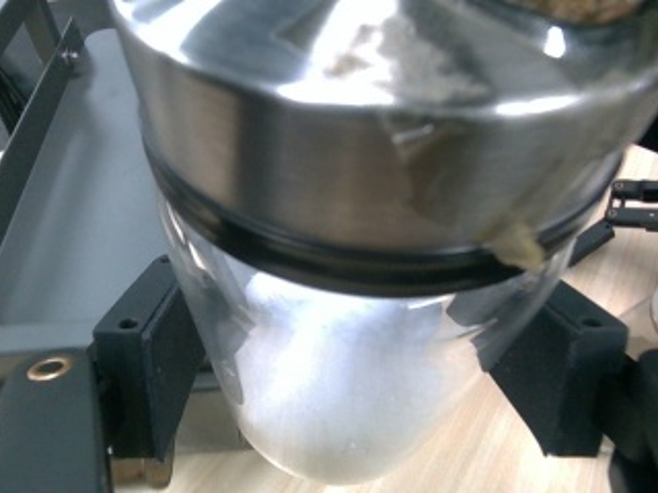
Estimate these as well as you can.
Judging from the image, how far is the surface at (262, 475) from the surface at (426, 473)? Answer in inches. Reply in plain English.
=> The Euclidean distance from the surface at (262, 475) to the surface at (426, 473) measures 3.4 inches.
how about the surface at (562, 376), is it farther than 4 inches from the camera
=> Nope.
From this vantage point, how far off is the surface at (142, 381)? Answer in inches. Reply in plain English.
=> The depth at the surface at (142, 381) is 2.7 inches.
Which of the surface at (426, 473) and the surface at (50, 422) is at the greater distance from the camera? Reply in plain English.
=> Of the two, the surface at (426, 473) and the surface at (50, 422), the farther is the surface at (426, 473).
